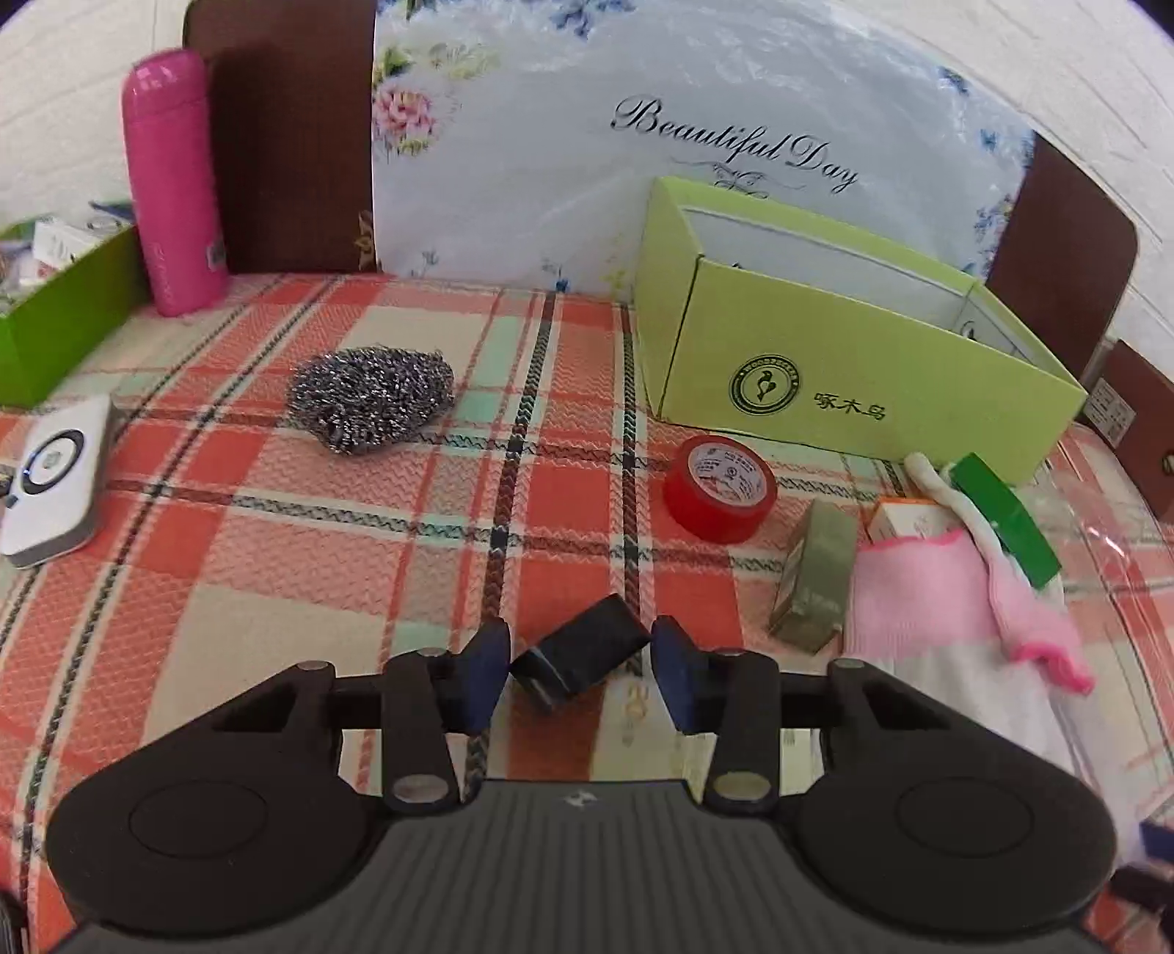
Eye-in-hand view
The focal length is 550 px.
Input: Sweeping the steel scourer farther from the small black block seen at column 580, row 654: fingers go on which side of the steel scourer, left or right, in the camera view?
Options: left | right
Output: right
Input: If the small black block seen at column 580, row 654 were tagged 'large' and the steel scourer tagged 'small', would the tags be wrong?
Options: yes | no
Output: yes
Input: In the camera's view, which way would the small black block seen at column 580, row 654 need to slide to line up with the steel scourer: left or right?
Options: left | right
Output: left
Input: If only a small patch of counter is free, is the steel scourer the worse one to put there rather than the small black block seen at column 580, row 654?
Options: no | yes
Output: yes
